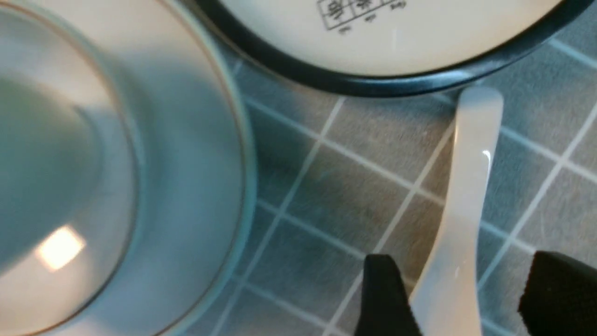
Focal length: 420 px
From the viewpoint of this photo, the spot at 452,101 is 0.182 meters away.
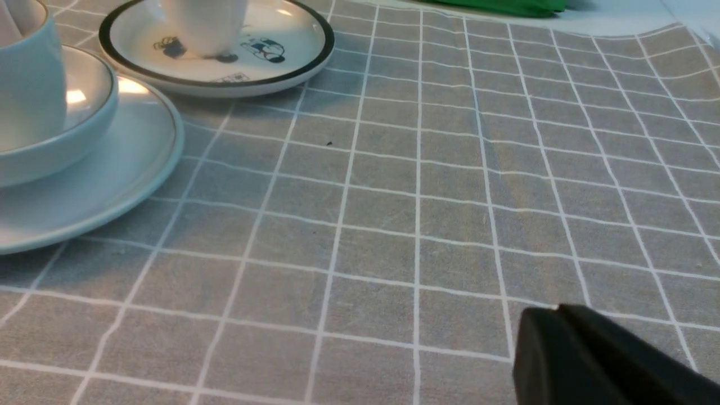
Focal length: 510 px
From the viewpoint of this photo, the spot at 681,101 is 0.486 meters away.
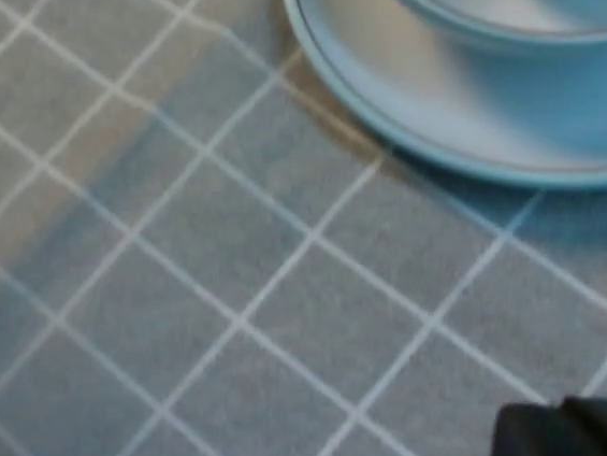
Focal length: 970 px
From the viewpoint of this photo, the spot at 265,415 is 0.312 meters away.
